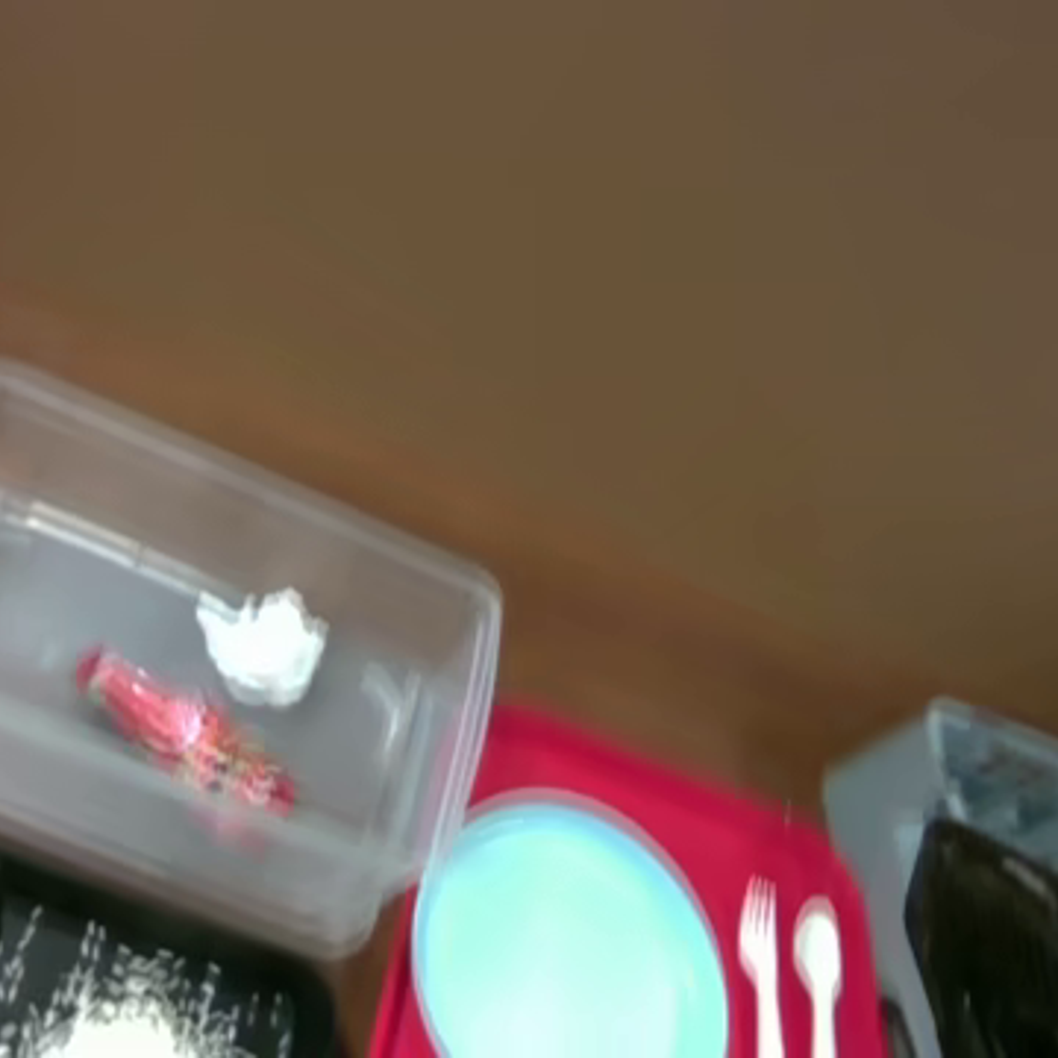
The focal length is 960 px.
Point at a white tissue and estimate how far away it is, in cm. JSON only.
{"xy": [265, 642], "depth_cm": 52.4}
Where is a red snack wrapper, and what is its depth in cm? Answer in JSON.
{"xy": [201, 747], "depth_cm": 50.3}
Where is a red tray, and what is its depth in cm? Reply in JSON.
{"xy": [730, 839], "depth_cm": 61.7}
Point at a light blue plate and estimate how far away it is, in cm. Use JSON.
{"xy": [565, 959], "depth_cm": 51.5}
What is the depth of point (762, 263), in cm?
60.1
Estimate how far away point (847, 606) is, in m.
0.79
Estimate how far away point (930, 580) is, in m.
0.76
